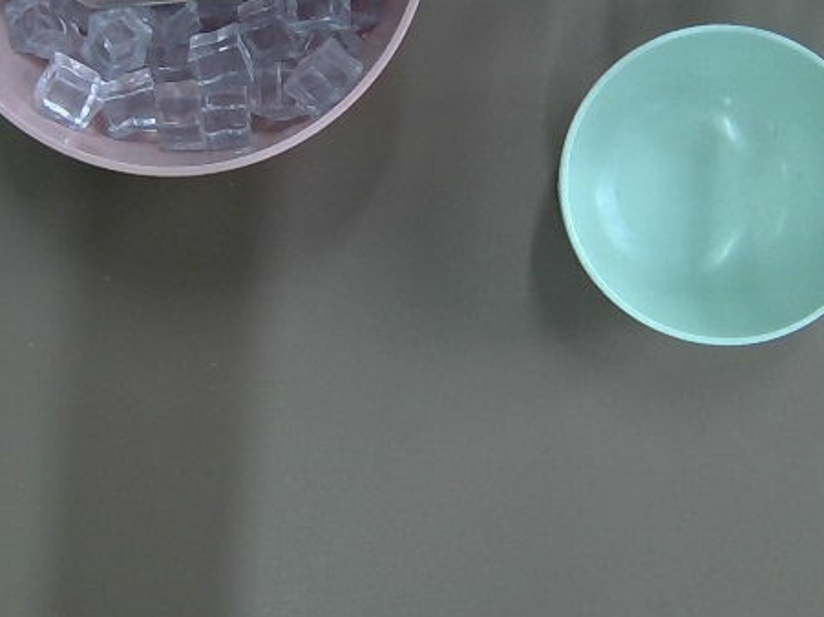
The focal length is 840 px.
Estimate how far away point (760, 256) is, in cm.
39.3
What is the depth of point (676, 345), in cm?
41.1
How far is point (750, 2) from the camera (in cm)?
41.8
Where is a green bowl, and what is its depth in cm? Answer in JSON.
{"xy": [722, 185], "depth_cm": 40.4}
